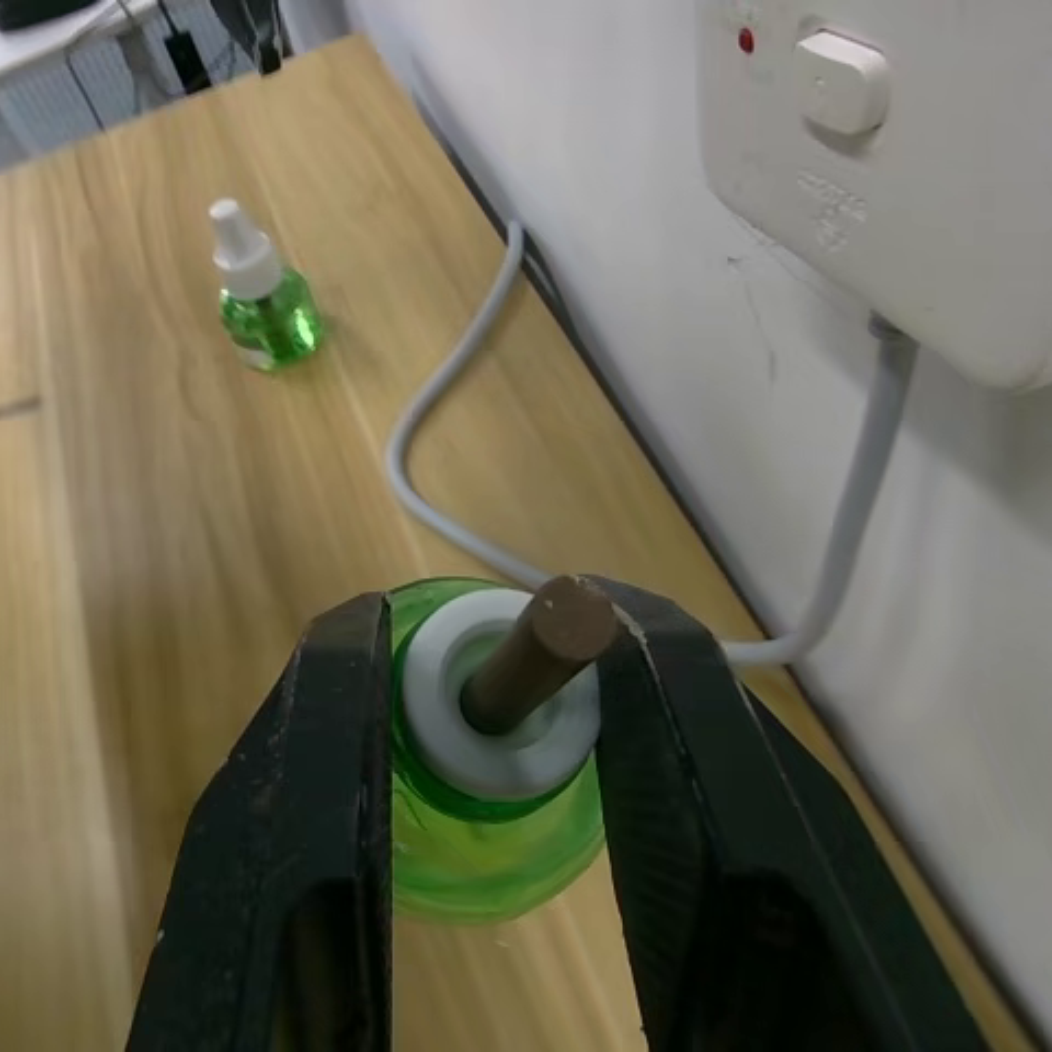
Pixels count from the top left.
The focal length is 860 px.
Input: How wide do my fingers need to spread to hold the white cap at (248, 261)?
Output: Approx. 2.6 centimetres.
